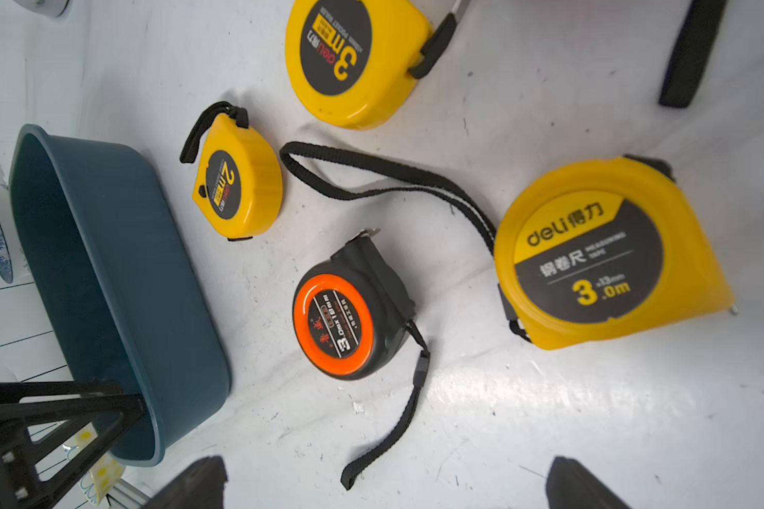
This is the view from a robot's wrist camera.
Is the gripper more to the left than the black-orange tape @ (349, 325) is? Return a boolean.
false
Find the depth of the black-orange tape @ (349, 325).
155 millimetres
